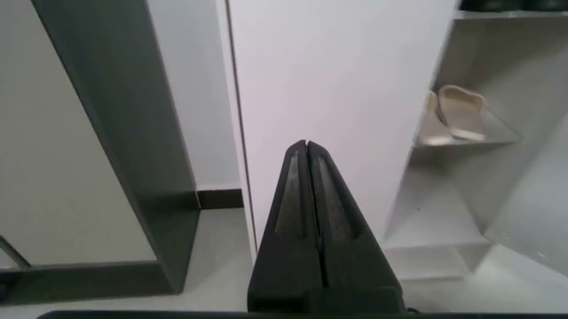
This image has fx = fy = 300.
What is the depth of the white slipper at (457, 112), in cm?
57.1
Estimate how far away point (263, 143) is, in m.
0.411
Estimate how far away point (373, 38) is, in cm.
33.2
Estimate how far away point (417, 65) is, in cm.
35.5
